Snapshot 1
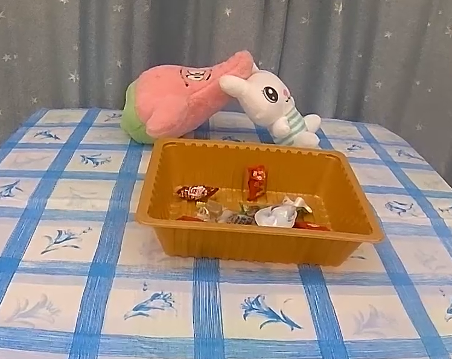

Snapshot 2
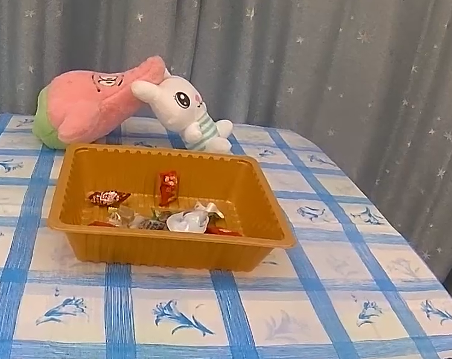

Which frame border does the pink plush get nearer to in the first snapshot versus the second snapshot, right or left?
right
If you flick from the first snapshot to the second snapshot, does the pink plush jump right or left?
left
